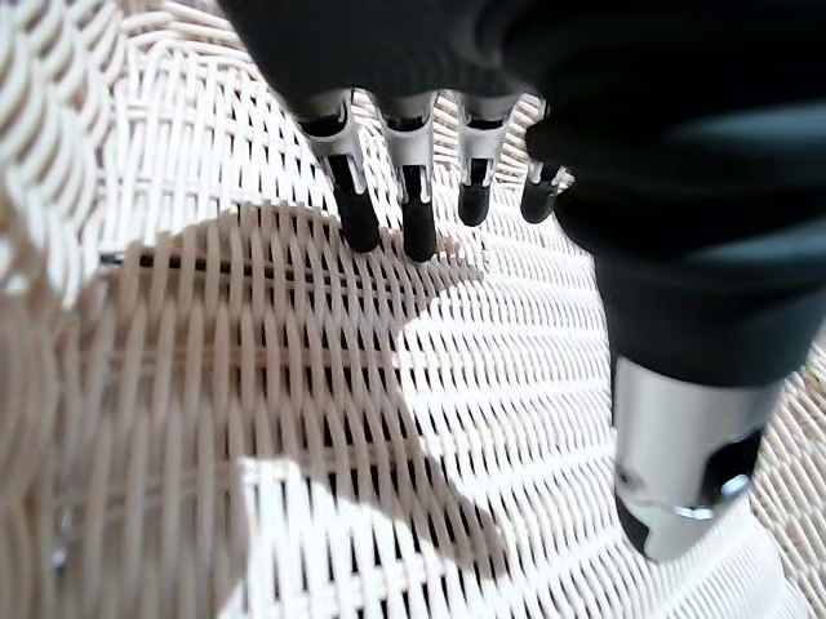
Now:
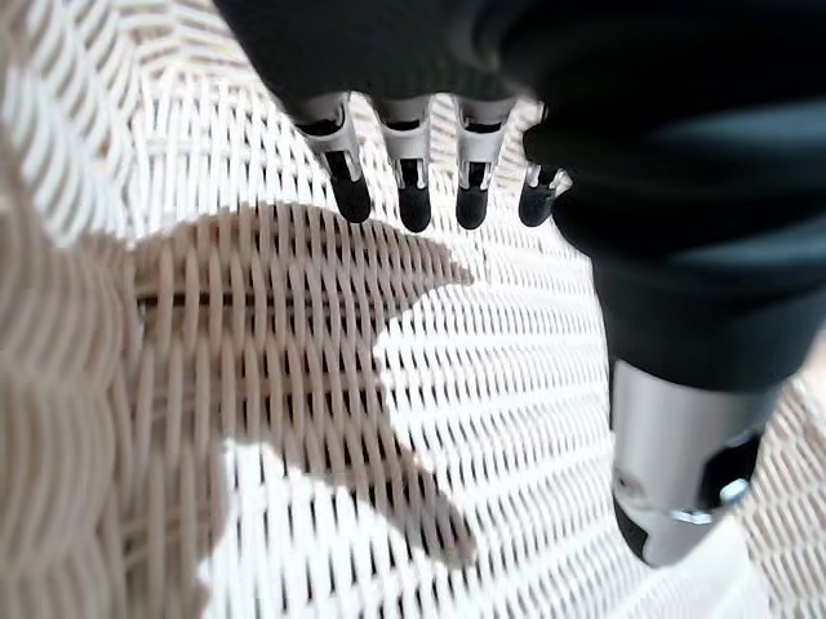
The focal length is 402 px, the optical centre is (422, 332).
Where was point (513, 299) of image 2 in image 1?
[515, 290]
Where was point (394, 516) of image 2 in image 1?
[398, 501]
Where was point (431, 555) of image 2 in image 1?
[441, 547]
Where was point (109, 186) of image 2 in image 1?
[83, 137]
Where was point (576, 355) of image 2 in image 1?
[582, 347]
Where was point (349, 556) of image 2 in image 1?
[346, 547]
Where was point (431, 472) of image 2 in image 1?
[439, 458]
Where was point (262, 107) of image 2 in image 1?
[252, 87]
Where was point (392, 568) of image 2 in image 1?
[398, 557]
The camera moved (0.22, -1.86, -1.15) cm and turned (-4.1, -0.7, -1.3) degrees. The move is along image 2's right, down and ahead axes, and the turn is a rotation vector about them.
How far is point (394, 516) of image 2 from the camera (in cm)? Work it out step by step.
In image 1: (398, 501)
Lens distortion: small
With the camera's turn undone = (398, 501) rotated by (4.1, 0.7, 1.3) degrees = (400, 467)
Shift in y = 467 - 516 = -49 px
Pixels from centre = 467 - 332 = 135 px
Depth = (focal length * move down - pixels from centre * move ahead) / shift = (402 * (-1.86) - 135 * (-1.15)) / (-49) = (-747.72 - (-155.25)) / (-49) = -592.47 / (-49) = 12.1 cm
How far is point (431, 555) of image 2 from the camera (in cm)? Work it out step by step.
In image 1: (441, 547)
Lens distortion: small
With the camera's turn undone = (441, 547) rotated by (4.1, 0.7, 1.3) degrees = (441, 512)
Shift in y = 512 - 555 = -43 px
Pixels from centre = 512 - 332 = 180 px
Depth = (focal length * move down - pixels from centre * move ahead) / shift = (402 * (-1.86) - 180 * (-1.15)) / (-43) = (-747.72 - (-207)) / (-43) = -540.72 / (-43) = 12.6 cm
